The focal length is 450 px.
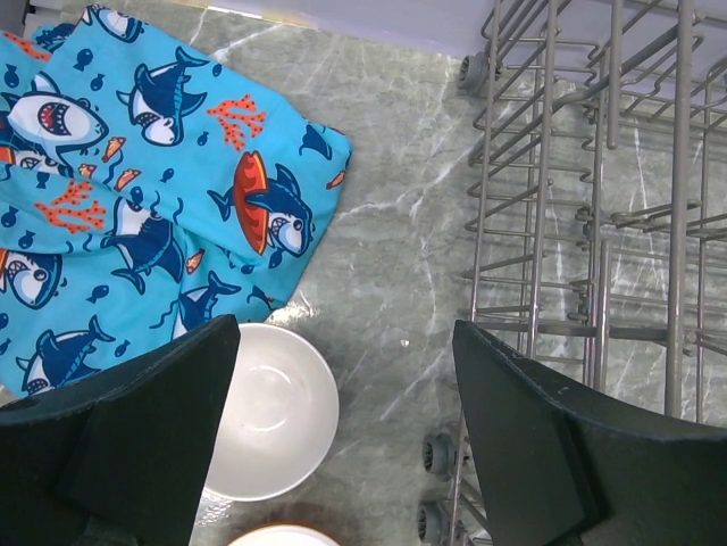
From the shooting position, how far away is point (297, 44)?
399mm

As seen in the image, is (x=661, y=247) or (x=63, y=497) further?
(x=661, y=247)

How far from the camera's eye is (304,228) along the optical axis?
0.353 m

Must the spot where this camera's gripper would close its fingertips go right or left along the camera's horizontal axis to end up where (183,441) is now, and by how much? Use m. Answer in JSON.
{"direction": "left", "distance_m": 0.037}

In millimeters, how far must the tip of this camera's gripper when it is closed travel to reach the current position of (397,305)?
238

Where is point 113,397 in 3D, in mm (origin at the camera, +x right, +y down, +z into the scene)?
(-44, 22, 79)

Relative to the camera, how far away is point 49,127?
0.297 meters

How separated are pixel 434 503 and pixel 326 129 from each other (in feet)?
1.046

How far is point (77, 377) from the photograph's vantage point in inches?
12.45

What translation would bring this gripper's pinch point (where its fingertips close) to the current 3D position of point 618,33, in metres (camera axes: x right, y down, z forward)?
(0.130, -0.134, 0.063)

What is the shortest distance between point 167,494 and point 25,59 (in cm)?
34.2

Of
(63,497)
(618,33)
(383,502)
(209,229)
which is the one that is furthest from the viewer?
(383,502)

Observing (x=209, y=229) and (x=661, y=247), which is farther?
(x=661, y=247)

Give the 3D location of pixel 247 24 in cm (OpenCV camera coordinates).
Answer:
(-10.3, -22.5, 39.5)

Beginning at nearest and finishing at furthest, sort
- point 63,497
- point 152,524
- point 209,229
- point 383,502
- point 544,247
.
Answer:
1. point 63,497
2. point 152,524
3. point 209,229
4. point 383,502
5. point 544,247

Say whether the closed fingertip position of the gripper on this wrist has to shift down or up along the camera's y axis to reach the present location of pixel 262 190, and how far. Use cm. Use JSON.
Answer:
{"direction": "up", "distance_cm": 8.4}

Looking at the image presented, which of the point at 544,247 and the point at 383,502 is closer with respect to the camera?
the point at 383,502

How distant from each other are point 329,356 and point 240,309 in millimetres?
84

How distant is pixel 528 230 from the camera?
0.408 meters

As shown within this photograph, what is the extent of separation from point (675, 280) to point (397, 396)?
0.822 feet

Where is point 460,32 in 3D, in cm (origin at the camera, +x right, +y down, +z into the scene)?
(8.8, -21.8, 39.5)

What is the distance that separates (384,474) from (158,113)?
0.336 metres

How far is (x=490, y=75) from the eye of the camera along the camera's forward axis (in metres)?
0.367

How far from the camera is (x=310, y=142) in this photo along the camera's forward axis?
348mm

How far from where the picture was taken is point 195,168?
1.068 feet

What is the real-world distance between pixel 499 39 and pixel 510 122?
0.071 m

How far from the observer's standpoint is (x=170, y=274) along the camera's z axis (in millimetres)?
334
